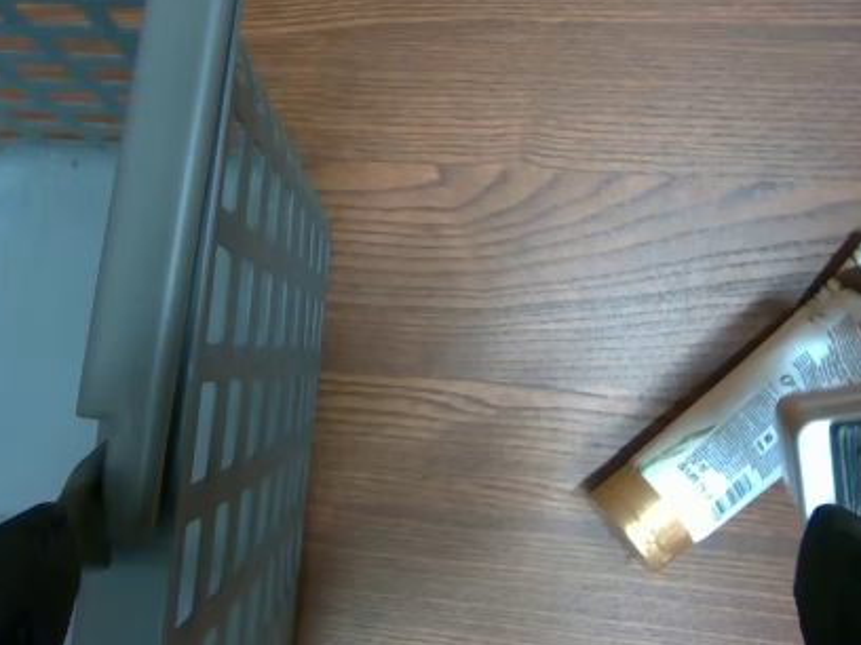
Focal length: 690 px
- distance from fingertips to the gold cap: 0.255 metres.
